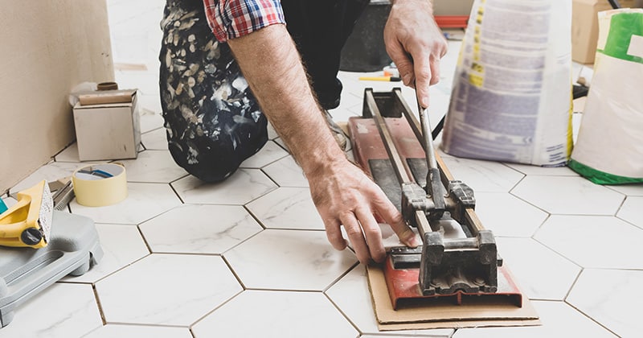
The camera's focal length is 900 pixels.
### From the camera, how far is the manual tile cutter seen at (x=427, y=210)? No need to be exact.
approximately 144cm

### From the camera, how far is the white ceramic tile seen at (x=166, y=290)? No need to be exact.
approximately 141cm

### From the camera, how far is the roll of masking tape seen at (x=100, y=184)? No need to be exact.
approximately 163cm

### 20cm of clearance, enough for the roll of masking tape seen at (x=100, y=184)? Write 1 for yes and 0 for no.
1

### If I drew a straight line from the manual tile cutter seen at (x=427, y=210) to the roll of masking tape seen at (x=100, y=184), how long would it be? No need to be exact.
approximately 60cm

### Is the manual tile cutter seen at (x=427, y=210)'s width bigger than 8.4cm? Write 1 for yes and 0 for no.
1

